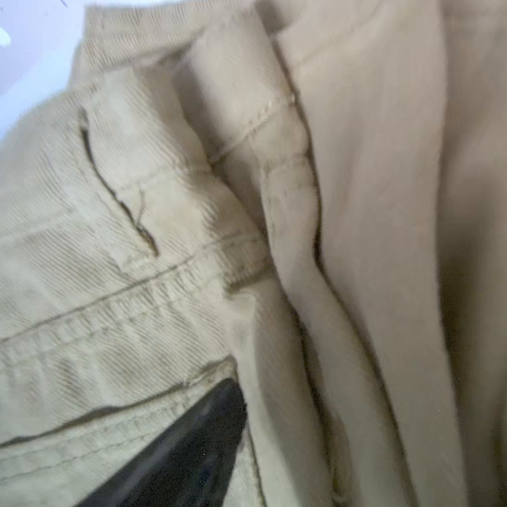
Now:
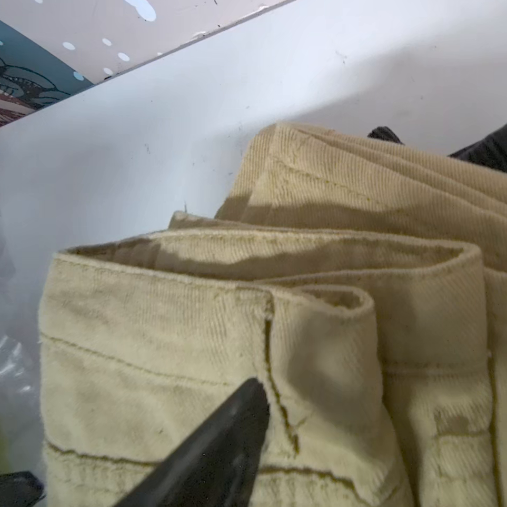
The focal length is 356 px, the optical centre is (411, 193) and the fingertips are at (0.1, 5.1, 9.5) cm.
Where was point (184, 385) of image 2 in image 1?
[33, 231]
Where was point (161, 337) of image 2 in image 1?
out of view
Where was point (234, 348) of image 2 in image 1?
[59, 164]
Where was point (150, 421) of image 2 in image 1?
[17, 287]
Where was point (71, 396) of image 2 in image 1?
out of view
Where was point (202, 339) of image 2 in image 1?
[33, 176]
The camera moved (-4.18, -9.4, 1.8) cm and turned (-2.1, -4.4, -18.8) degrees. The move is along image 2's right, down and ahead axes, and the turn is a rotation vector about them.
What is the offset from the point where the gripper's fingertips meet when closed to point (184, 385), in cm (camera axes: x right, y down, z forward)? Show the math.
In image 1: (33, 231)
Lens distortion: small
Without the rotation = (33, 231) rotated by (2.1, 4.4, 18.8) degrees = (95, 105)
Parallax in y = 105 − 385 = -280 px
Pixels from centre = 105 − 193 = -88 px
Depth = (focal length × move down − pixels from centre × move ahead) ÷ parallax = (356 × (-9.4) − (-88) × 1.8) ÷ (-280) = (-3346.4 − (-158.4)) ÷ (-280) = -3188 ÷ (-280) = 11.4 cm
Right of the camera ≈ -7.3 cm
Down from the camera ≈ 5.8 cm
From the fingertips = (right, down, depth) − fingertips = (-7.3, 5.8, 11.4) − (0.1, 5.1, 9.5) = (-7.4, 0.7, 1.9) cm
Between the fingers? no
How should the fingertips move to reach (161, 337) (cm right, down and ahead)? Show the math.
In image 1: out of view, so can't triangulate
Estimated depth ≈ 11.5 cm
Right of the camera ≈ -8.1 cm
Down from the camera ≈ 4.4 cm
From the fingertips = (right, down, depth) − fingertips = (-8.1, 4.4, 11.5) − (0.1, 5.1, 9.5) = (-8.2, -0.7, 2.0) cm
Between the fingers? no
